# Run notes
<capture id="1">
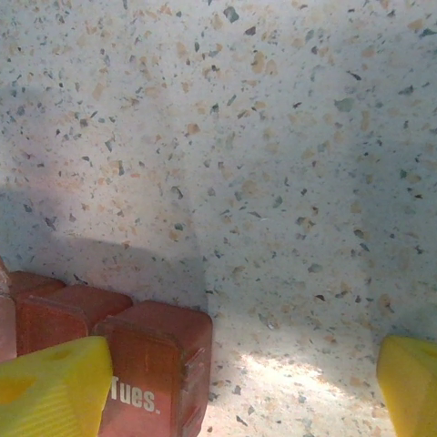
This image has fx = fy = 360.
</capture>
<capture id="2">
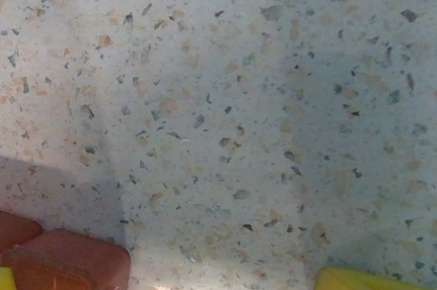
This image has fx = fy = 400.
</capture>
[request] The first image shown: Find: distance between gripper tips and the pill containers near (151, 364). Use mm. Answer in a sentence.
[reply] I'd put it at 24 mm.
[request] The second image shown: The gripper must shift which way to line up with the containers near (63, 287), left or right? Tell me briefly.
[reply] left
